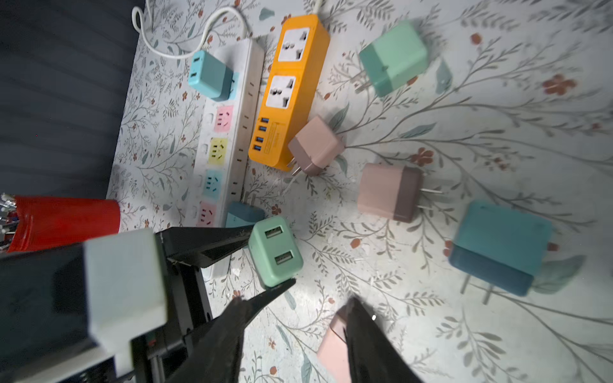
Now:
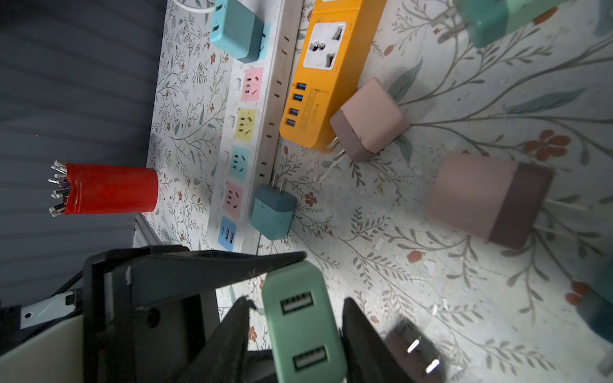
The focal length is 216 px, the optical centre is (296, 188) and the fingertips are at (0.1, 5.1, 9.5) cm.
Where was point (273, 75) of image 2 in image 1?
[242, 111]
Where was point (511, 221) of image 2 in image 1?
[403, 203]
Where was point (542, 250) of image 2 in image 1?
[428, 223]
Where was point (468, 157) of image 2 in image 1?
[377, 165]
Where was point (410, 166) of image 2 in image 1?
[347, 176]
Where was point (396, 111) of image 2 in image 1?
[333, 137]
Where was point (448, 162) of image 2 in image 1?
[367, 170]
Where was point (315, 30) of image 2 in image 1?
[274, 80]
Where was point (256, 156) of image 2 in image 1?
[228, 176]
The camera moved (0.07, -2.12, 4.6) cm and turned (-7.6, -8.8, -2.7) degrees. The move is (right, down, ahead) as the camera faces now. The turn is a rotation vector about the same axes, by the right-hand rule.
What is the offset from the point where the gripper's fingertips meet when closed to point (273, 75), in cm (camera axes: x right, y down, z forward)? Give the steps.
Same point in image 1: (242, 111)
Lens distortion: small
Without the rotation = (242, 111) rotated by (7.6, 8.8, 2.7) degrees = (279, 78)
Parallax in x = 279 - 273 = 6 px, too small to triangulate
Estimated depth ≈ 22.7 cm
Right of the camera ≈ -2.4 cm
Down from the camera ≈ -11.1 cm
Offset = (right, down, depth) - fingertips = (-2.4, -11.1, 22.7) - (0.1, 5.1, 9.5) = (-2.5, -16.2, 13.2) cm
Between the fingers? no
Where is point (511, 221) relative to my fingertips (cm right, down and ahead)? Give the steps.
Same point in image 1: (403, 203)
Lens distortion: small
Without the rotation = (403, 203) rotated by (7.6, 8.8, 2.7) degrees = (448, 181)
Parallax in x = 448 - 511 = -63 px
Pixels from centre = 448 - 296 = 152 px
Depth = (focal length × move right - pixels from centre × move ahead) / parallax = (216 × 0.07 - 152 × 4.6) / (-63) = (15.12 - 699.2) / (-63) = -684.08 / (-63) = 10.9 cm
Right of the camera = (x - centre x) × depth / focal length = (511 - 296) × 10.9 / 216 = 10.8 cm
Down from the camera = (y - centre y) × depth / focal length = (221 - 188) × 10.9 / 216 = 1.7 cm
Offset = (right, down, depth) - fingertips = (10.8, 1.7, 10.9) - (0.1, 5.1, 9.5) = (10.7, -3.4, 1.4) cm
Between the fingers? no
